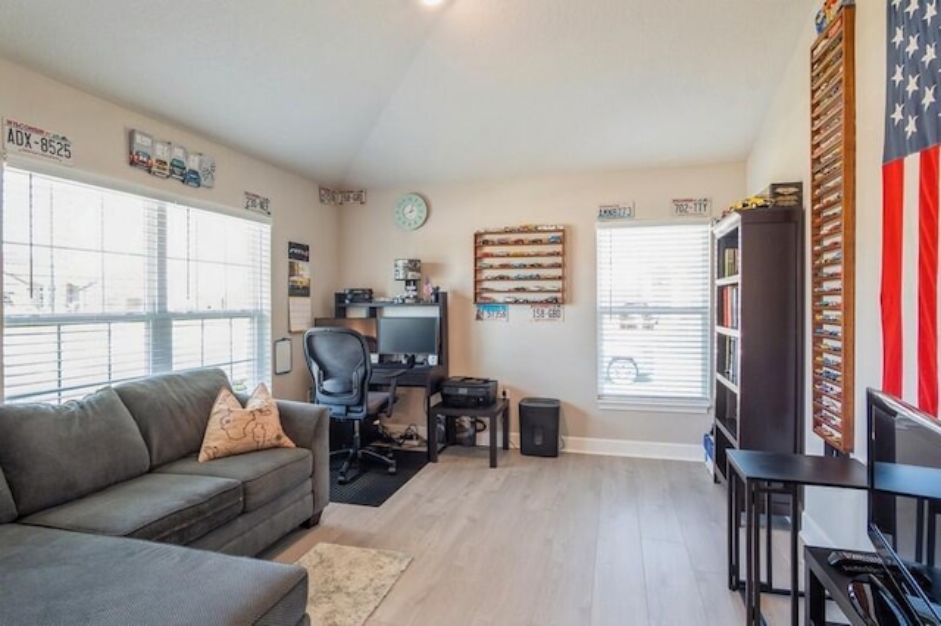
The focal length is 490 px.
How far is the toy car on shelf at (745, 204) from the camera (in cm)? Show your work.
Edges: (721, 212), (775, 201)
True span ≈ 31.0 cm
Span in pixels = √((775 - 721)² + (212 - 201)²) = 55 px
Distance from the camera = focal length × true span / span in pixels = 490 × 31.0 / 55 = 276.2 cm
